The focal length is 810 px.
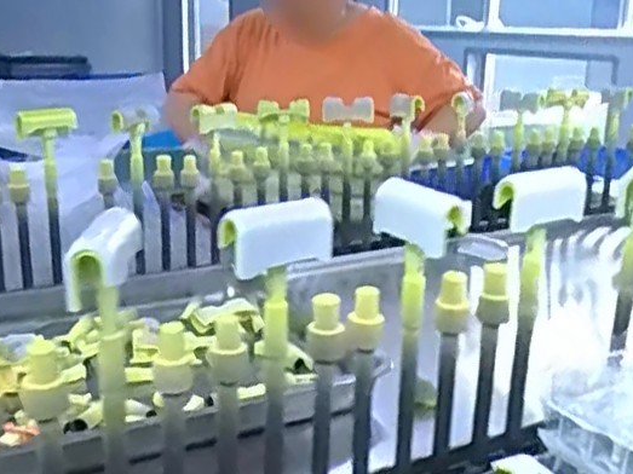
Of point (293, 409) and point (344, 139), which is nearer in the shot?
point (293, 409)

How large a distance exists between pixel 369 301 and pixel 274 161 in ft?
2.275

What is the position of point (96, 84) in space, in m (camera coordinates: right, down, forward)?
(-0.450, -0.313, 1.633)

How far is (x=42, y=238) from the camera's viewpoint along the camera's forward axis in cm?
110.4

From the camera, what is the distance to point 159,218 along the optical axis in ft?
3.780

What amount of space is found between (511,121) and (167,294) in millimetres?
699

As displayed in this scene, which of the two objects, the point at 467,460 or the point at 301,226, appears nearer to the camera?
the point at 301,226

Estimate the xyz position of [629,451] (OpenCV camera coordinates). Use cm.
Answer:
(23.3, 16.0, 61.5)

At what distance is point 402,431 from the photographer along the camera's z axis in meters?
0.623

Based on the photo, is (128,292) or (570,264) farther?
(570,264)

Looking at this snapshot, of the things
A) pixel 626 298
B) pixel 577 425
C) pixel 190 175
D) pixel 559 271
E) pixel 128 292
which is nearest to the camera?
pixel 577 425

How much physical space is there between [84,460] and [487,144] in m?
0.983

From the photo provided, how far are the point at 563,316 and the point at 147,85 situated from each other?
1043mm

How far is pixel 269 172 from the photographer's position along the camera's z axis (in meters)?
1.238

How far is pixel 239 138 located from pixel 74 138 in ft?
1.262

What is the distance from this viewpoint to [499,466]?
2.166ft

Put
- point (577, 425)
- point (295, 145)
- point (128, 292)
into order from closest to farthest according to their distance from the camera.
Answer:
point (577, 425)
point (128, 292)
point (295, 145)

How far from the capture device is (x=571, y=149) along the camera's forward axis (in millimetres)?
1559

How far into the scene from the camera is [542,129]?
1469 millimetres

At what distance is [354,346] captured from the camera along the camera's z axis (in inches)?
22.76

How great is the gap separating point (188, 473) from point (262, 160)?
67.1cm

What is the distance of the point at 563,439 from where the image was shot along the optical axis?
26.64 inches

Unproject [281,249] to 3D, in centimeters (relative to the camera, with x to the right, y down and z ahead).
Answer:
(-2.2, 0.8, 51.1)
